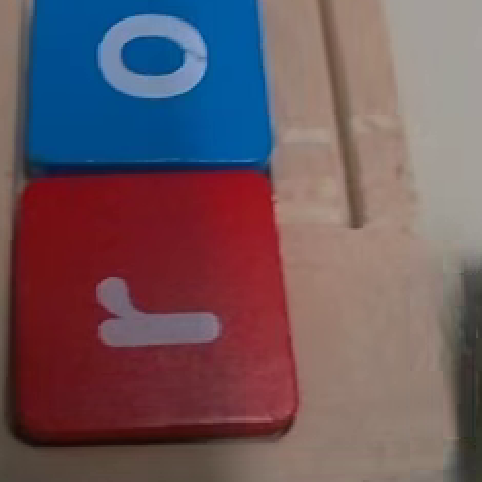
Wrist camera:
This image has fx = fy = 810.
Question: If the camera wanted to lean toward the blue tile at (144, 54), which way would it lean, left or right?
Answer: Left

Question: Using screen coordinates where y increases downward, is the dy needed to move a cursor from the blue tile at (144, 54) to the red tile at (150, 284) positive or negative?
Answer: Positive

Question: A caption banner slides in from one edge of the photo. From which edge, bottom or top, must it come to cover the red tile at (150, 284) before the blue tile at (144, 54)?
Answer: Bottom

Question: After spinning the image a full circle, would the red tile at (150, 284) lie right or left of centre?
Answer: Left

